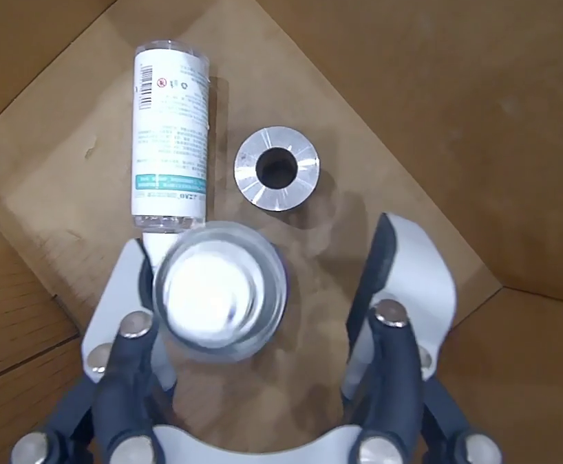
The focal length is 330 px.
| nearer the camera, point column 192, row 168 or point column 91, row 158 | point column 192, row 168 |
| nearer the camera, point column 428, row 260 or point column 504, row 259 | point column 428, row 260 |
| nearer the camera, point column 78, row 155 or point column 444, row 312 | point column 444, row 312 |
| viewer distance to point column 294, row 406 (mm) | 209 |
